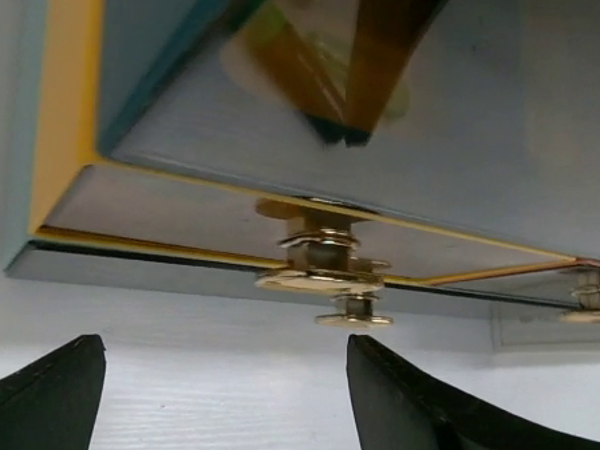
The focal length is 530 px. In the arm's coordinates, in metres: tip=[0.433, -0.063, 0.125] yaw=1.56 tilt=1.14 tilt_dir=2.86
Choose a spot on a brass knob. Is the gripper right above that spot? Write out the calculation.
Brass knob: at (326, 261)
Where the gripper would land: (112, 361)
Offset right in the image ~ 0.024 m
Offset up in the image ~ 0.023 m
Image right, in the arm's axes = (cos(yaw), sin(yaw)) = (cos(1.56), sin(1.56)) = (0.011, 1.000)
Image up, in the arm's axes = (-sin(yaw), cos(yaw)) = (-1.000, 0.011)
Move = offset right * image right + offset up * image up = 0.024 * (0.011, 1.000) + 0.023 * (-1.000, 0.011) = (-0.023, 0.024) m
New position = tip + move = (0.433, -0.063) + (-0.023, 0.024) = (0.410, -0.039) m
Length of the move = sqrt((-0.023)**2 + 0.024**2) = 0.033 m
Lined up (within 0.02 m)? 0.033 >= 0.02, so no
